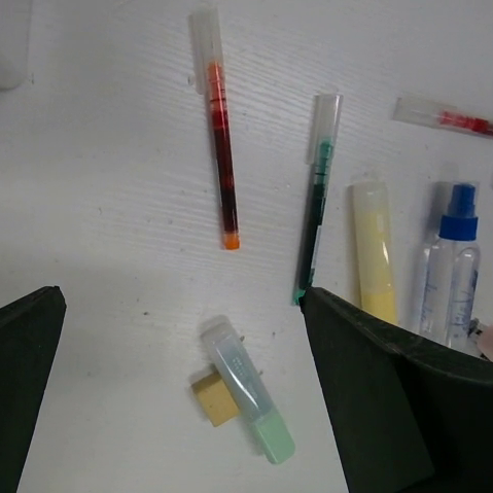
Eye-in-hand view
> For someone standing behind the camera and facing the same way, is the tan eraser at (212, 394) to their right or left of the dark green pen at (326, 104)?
left
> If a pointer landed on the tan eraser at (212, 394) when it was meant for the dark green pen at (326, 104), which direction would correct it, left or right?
right
